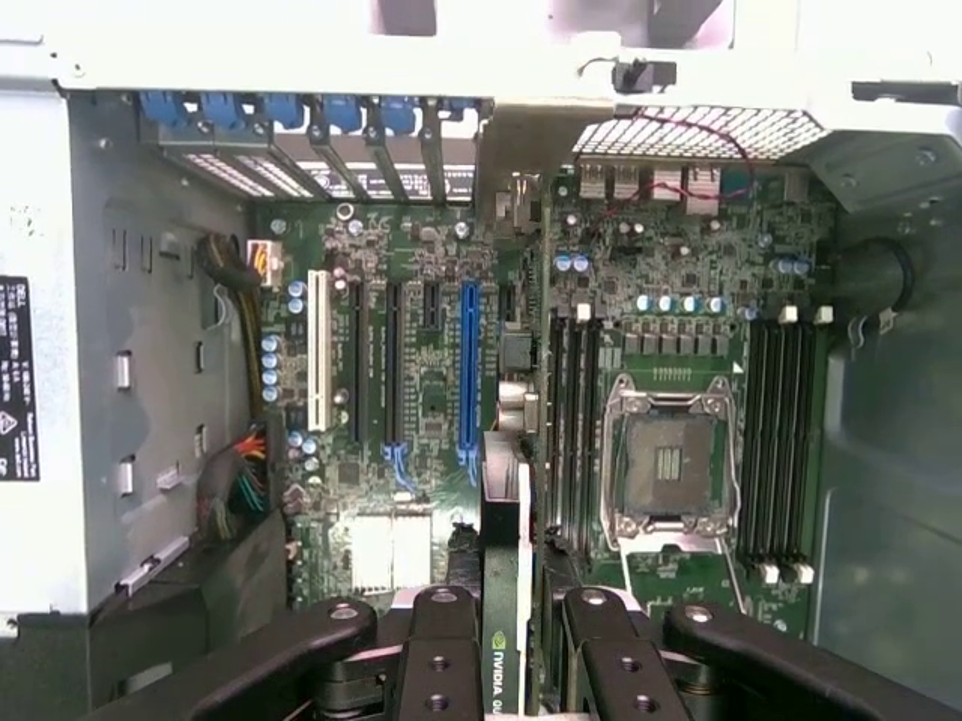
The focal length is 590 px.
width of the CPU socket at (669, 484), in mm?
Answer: approx. 77 mm
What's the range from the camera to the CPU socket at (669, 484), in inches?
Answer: approx. 13.3 in
